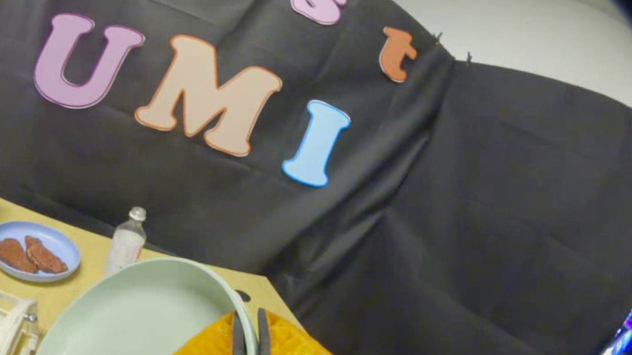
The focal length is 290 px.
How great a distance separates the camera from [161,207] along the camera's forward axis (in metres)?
0.776

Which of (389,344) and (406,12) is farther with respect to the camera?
(406,12)

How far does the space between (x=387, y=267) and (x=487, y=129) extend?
782 millimetres

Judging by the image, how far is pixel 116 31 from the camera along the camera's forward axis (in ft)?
2.015

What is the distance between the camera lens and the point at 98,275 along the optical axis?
0.456 m

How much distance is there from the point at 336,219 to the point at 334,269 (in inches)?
9.59

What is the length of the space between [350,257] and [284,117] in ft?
2.255

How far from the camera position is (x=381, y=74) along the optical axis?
1.113 m

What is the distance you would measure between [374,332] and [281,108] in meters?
1.009

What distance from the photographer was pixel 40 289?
1.003 ft

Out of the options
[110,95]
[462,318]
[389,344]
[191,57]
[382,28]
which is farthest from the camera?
[382,28]

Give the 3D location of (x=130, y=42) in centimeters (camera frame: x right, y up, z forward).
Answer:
(-50.5, 46.9, 64.5)

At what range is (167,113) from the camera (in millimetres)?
744

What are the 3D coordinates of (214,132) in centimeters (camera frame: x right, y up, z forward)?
(-29.3, 15.6, 82.4)

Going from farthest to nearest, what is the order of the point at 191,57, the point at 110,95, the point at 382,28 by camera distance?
the point at 382,28
the point at 191,57
the point at 110,95

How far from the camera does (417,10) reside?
1784 mm

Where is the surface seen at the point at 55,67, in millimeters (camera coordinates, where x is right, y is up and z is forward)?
(-711, 393, 538)

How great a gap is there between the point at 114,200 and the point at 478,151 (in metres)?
1.331

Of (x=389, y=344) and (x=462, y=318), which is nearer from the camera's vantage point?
(x=462, y=318)

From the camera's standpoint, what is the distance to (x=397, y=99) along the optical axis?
46.23 inches

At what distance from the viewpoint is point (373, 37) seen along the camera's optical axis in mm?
1075

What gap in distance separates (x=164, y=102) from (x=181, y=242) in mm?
493

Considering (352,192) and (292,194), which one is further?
(352,192)
